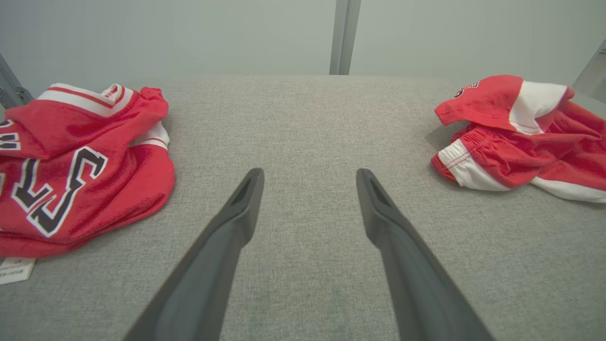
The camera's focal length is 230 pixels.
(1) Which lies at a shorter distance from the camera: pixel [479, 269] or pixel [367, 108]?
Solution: Pixel [479, 269]
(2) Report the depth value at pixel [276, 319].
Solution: 5.7 in
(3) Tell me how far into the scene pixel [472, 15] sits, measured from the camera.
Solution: 27.3 in
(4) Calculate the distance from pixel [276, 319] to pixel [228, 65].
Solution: 28.4 in
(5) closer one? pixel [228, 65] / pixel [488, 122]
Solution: Pixel [488, 122]
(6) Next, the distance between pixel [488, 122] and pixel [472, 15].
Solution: 28.5 in
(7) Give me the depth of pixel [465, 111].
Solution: 8.9 in
